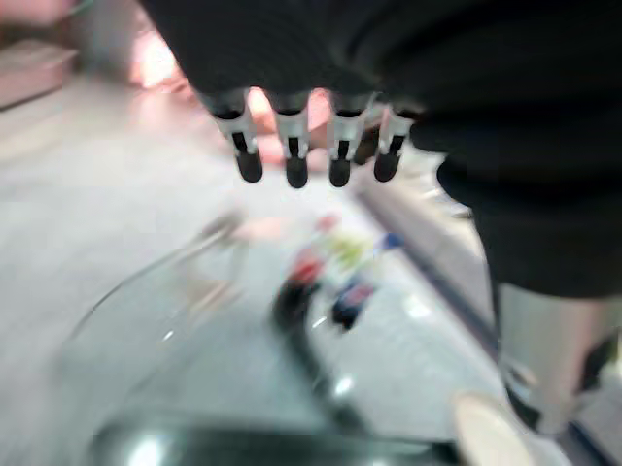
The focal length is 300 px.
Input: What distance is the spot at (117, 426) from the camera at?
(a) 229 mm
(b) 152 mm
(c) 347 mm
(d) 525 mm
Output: c
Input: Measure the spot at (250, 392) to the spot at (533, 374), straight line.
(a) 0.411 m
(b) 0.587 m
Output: a
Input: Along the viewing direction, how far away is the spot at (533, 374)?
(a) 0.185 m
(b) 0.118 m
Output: b
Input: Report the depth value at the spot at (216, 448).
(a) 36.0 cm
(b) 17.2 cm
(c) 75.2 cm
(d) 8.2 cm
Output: a
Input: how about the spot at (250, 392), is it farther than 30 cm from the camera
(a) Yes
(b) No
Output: a
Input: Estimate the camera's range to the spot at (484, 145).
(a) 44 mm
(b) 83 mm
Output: a
